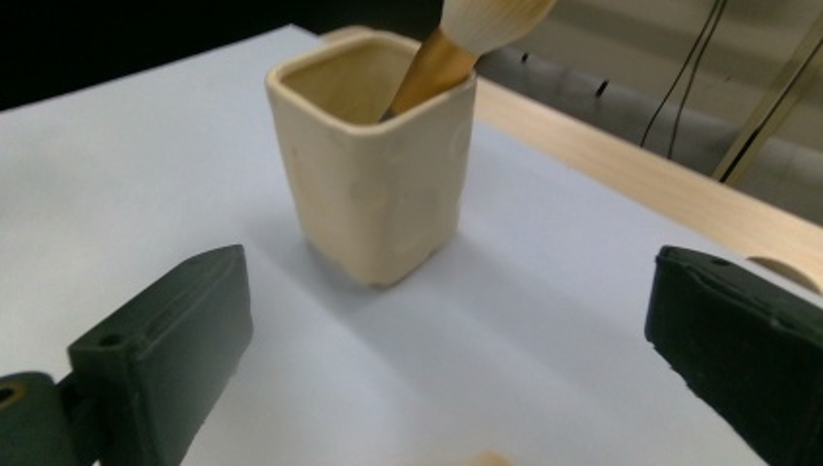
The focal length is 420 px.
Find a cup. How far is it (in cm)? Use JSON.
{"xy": [375, 171], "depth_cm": 17.8}
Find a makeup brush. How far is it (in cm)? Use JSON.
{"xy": [482, 24], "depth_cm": 16.4}
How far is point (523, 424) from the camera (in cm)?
19.3
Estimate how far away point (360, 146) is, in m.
0.168
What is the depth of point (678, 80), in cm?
117.3
